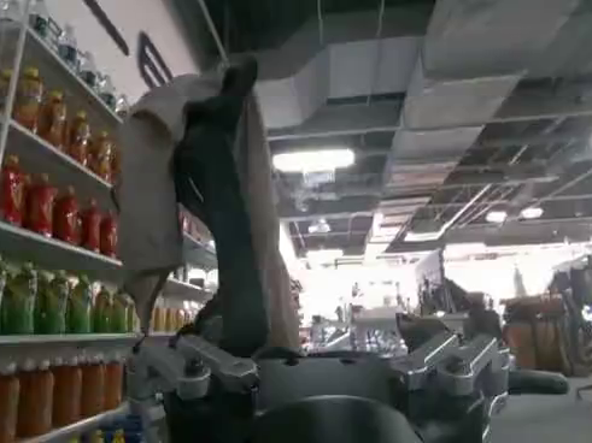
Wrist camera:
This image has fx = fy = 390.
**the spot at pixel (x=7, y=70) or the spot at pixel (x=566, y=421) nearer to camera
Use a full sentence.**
Looking at the spot at pixel (x=7, y=70) and the spot at pixel (x=566, y=421), what sits nearer the lens is the spot at pixel (x=7, y=70).

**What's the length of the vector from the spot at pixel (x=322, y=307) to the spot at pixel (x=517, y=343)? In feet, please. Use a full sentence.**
The estimated distance from the spot at pixel (x=517, y=343) to the spot at pixel (x=322, y=307) is 9.7 ft.

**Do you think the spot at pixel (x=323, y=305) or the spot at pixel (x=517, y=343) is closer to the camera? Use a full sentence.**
Comparing the spot at pixel (x=323, y=305) and the spot at pixel (x=517, y=343), the smaller distance from the camera belongs to the spot at pixel (x=517, y=343).

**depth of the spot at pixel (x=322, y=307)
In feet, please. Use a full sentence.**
The camera's distance to the spot at pixel (x=322, y=307) comes out to 22.2 ft.

